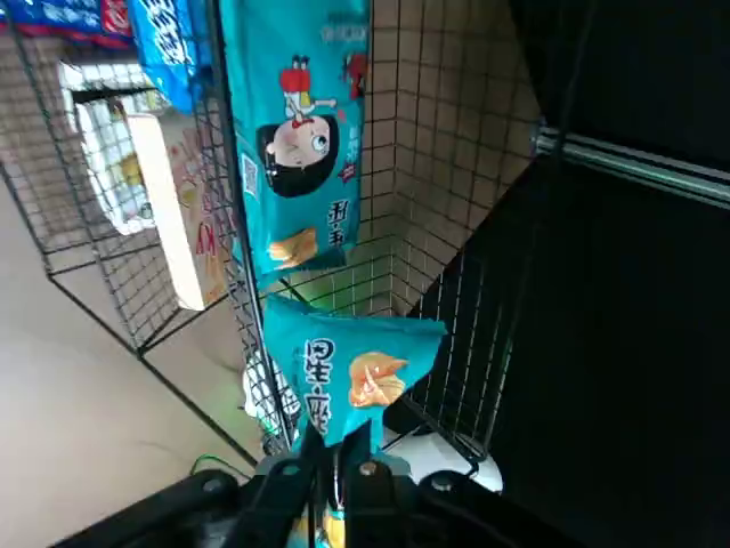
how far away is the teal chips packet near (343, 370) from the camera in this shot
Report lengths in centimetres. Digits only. 13.2
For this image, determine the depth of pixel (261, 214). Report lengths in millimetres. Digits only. 157
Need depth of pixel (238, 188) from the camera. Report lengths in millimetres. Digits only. 146
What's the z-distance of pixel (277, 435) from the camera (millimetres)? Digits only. 638
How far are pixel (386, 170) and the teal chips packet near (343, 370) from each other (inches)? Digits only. 23.1
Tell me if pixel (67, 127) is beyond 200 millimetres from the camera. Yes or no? yes
